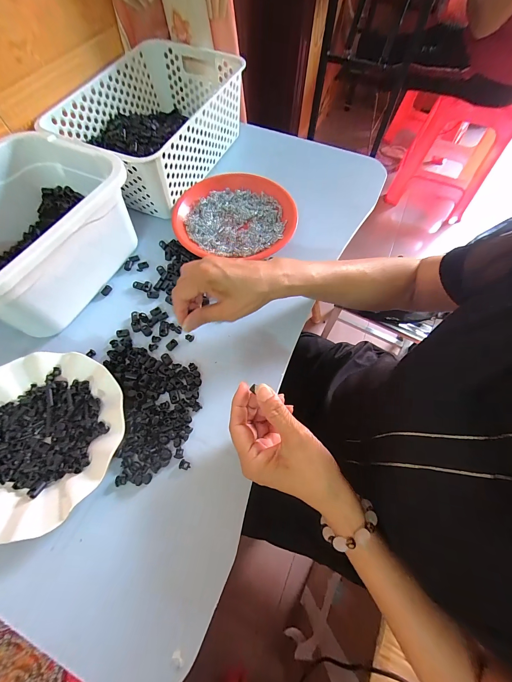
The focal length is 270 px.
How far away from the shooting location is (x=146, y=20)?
1.513 feet

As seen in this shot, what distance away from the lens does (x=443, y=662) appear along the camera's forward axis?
22.5 cm

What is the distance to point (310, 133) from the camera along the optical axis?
1932 millimetres

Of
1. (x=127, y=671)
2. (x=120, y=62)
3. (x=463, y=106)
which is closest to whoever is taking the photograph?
(x=127, y=671)

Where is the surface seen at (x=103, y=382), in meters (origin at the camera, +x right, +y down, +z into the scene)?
(-0.179, 0.049, 0.321)

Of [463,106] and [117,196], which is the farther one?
[463,106]

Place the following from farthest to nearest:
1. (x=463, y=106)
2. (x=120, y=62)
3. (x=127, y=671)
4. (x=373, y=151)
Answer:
(x=373, y=151) → (x=463, y=106) → (x=120, y=62) → (x=127, y=671)

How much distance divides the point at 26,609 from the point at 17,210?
477 millimetres

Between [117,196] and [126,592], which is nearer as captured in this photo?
[126,592]

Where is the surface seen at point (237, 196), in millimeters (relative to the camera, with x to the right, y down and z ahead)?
(-32, -247, 472)

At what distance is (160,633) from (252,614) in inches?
27.30

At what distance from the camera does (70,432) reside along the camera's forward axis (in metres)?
0.297

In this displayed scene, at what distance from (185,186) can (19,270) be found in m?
0.290

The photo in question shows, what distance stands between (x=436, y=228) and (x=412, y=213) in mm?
156

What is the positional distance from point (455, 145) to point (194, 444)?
6.167 feet

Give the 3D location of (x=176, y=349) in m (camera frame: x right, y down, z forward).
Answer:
(-0.105, 0.011, 0.363)

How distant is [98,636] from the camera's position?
0.233 meters

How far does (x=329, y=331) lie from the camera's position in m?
1.059

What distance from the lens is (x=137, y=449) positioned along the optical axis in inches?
11.79

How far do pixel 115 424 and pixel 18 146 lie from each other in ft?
1.303

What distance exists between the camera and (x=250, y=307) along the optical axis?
12.38 inches

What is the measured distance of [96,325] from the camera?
378 mm

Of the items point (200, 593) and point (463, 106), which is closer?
point (200, 593)
